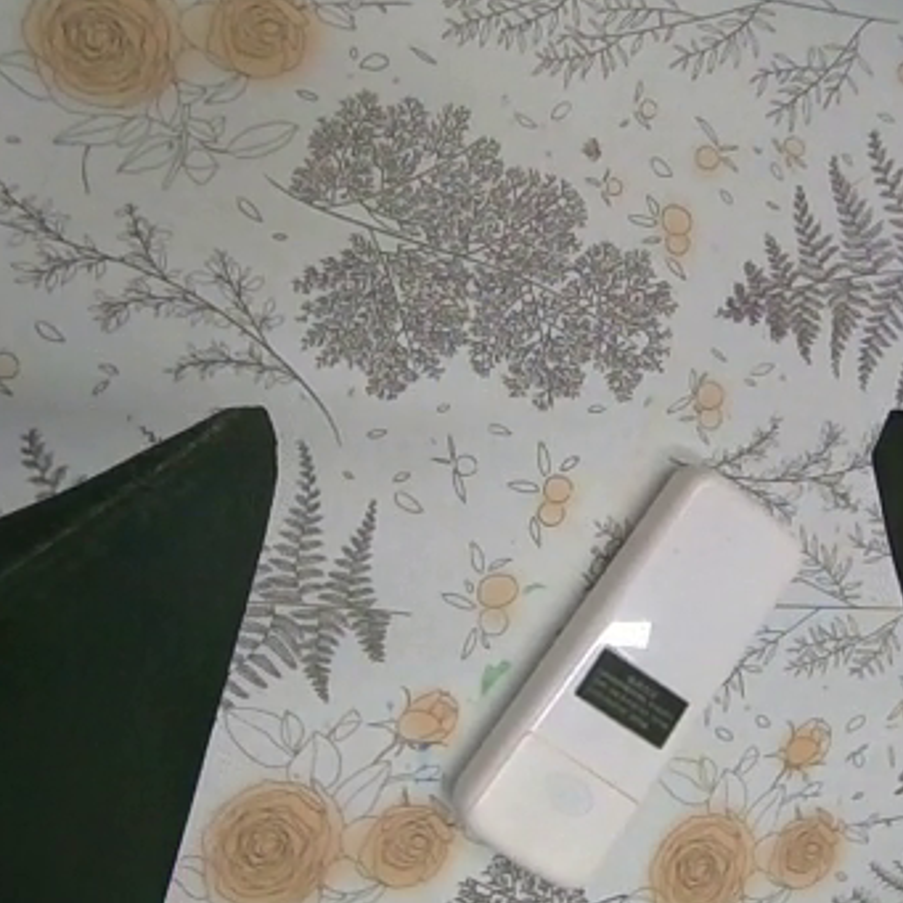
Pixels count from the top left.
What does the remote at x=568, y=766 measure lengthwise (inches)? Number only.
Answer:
5.2
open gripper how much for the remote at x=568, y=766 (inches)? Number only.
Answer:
2.0
